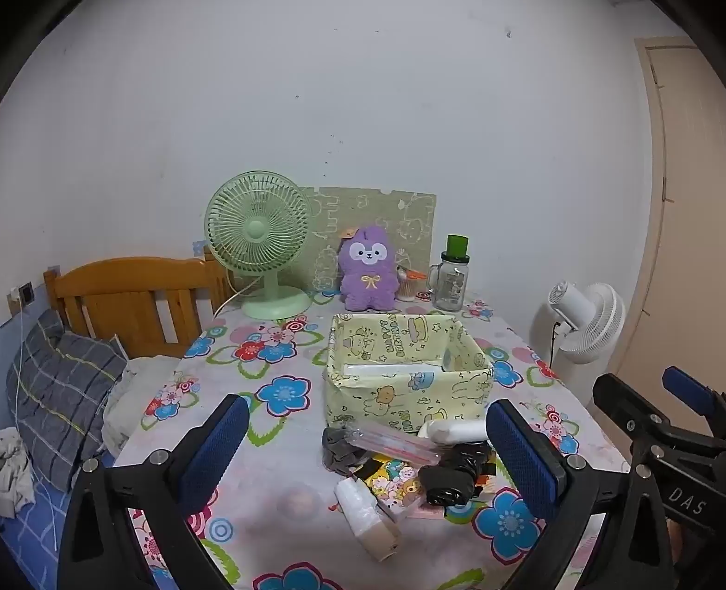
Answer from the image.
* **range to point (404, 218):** 29.7 in
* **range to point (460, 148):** 27.1 in
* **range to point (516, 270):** 32.7 in
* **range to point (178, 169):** 24.8 in
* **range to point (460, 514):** 8.5 in
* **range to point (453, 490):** 7.4 in
